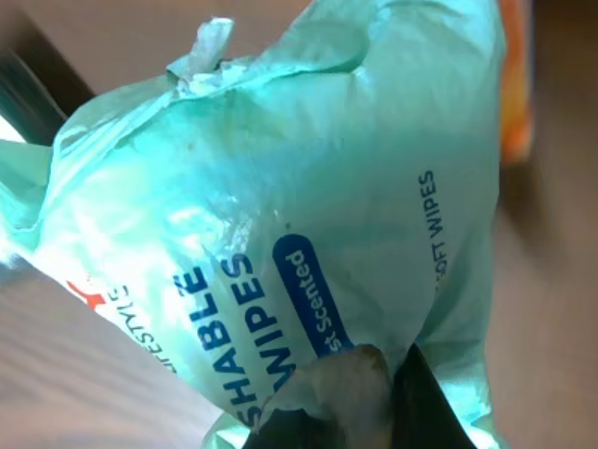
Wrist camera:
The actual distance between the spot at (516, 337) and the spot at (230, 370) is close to 13 centimeters.
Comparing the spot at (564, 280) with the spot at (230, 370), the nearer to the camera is the spot at (230, 370).
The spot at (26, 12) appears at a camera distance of 18 centimeters.
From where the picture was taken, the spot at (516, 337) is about 17 centimeters away.
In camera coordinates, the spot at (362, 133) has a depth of 7 centimeters.
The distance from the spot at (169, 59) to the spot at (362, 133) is 12 centimeters.
